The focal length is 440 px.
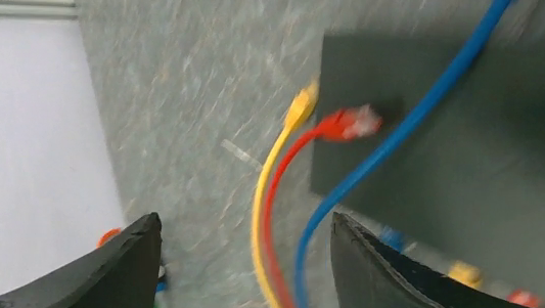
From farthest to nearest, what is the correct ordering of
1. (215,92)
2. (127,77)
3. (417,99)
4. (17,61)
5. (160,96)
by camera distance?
(17,61) > (127,77) > (160,96) > (215,92) > (417,99)

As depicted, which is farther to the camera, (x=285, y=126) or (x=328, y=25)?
(x=285, y=126)

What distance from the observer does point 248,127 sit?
0.372m

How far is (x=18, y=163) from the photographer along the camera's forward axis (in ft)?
2.204

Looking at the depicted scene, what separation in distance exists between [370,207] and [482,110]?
0.265ft

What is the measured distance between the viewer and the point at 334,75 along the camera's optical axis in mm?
255

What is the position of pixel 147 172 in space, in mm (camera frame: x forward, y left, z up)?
(564, 162, -24)

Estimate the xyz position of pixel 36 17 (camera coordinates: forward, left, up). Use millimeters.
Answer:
(744, 406, 233)

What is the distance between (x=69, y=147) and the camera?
72.1cm

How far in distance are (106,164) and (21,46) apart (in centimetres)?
24.1

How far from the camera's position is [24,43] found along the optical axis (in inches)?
28.66

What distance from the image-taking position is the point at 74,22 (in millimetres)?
787

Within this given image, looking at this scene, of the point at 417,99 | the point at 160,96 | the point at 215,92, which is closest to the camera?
the point at 417,99

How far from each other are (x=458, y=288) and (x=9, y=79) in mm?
782

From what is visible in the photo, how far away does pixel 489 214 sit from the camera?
19.6 centimetres

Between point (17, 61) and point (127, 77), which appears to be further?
point (17, 61)

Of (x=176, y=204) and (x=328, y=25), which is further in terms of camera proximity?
(x=176, y=204)

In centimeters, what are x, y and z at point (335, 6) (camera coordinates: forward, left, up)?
(28.1, -3.9, 9.1)

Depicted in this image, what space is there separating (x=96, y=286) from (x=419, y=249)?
18.9 cm

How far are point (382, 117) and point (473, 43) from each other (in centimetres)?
5.7

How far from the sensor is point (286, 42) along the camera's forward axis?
0.322 metres

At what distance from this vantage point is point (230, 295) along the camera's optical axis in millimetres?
437

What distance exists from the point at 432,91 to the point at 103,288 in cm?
16.4
